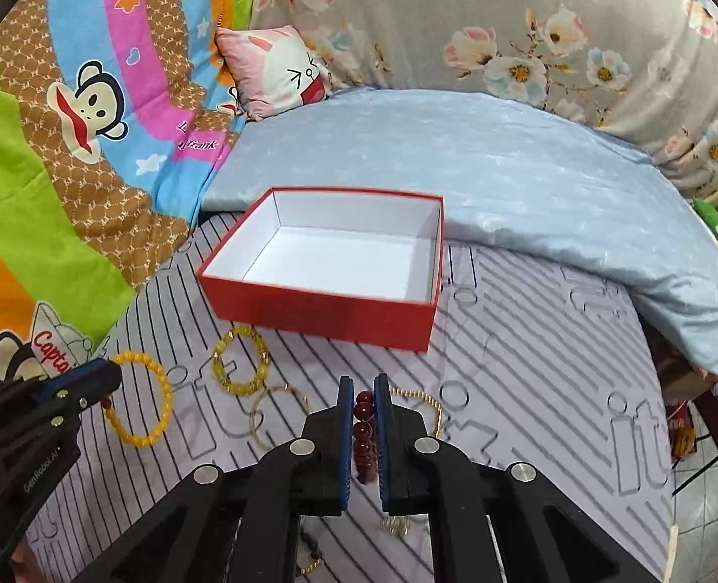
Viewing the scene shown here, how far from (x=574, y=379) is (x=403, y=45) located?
3.523 ft

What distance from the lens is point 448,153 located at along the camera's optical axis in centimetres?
53.7

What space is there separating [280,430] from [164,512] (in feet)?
0.66

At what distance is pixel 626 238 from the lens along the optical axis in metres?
0.35

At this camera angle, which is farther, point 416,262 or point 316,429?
point 416,262

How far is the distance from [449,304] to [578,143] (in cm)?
80.6

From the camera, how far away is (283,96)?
0.80m

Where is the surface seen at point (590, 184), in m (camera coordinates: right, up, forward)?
(0.473, 0.230, 0.486)

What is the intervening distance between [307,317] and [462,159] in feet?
1.41

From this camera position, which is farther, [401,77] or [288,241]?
[401,77]

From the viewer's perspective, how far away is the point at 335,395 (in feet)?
0.82

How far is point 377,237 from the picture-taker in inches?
16.00

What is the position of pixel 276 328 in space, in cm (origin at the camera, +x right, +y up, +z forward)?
(-8.3, -3.6, 30.4)

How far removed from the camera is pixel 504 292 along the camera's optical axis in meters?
0.32

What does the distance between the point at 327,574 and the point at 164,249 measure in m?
0.48

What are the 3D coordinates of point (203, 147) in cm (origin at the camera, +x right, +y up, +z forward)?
(-31.9, 30.1, 53.7)

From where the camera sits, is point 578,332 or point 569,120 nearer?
point 578,332

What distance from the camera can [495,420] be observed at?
0.734ft

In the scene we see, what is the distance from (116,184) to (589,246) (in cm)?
73.0

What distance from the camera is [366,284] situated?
1.131ft

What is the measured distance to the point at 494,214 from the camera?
1.227ft

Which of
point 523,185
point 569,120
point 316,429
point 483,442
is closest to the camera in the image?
point 316,429

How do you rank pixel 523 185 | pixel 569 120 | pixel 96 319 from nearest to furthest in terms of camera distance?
pixel 96 319, pixel 523 185, pixel 569 120
